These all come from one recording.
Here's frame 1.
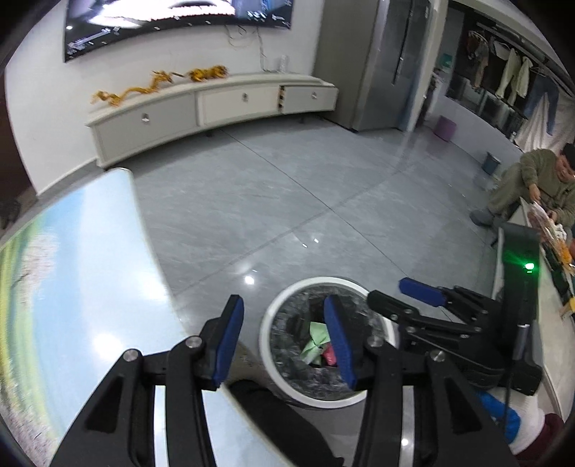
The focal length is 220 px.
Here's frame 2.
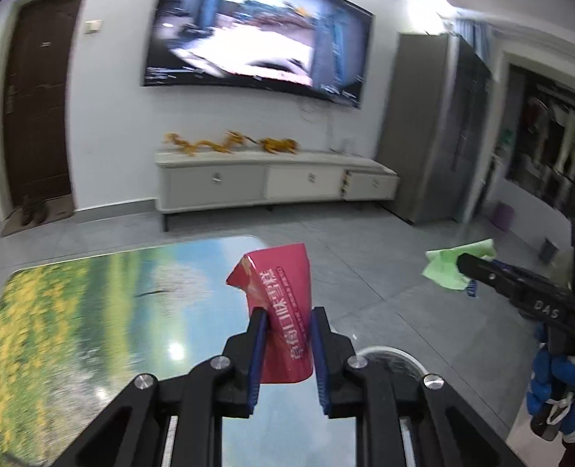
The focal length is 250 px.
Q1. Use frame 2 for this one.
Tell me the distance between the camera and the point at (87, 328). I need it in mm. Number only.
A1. 254

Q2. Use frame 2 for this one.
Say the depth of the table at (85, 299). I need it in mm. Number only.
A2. 295

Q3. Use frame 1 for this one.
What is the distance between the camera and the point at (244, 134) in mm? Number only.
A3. 1379

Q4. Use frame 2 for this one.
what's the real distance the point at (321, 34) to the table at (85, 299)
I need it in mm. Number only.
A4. 1872

